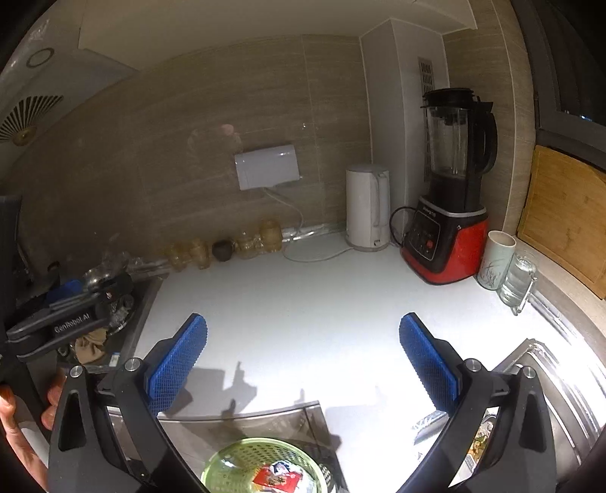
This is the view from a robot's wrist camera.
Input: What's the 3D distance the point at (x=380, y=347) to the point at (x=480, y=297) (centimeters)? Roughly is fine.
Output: 31 centimeters
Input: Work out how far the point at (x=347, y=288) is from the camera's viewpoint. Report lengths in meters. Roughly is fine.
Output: 0.57 meters
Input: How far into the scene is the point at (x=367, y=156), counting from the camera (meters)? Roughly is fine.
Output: 0.75 meters
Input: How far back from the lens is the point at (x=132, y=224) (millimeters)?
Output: 667 millimeters
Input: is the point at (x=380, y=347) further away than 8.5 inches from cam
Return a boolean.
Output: true
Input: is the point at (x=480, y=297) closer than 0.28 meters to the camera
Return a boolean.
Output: false
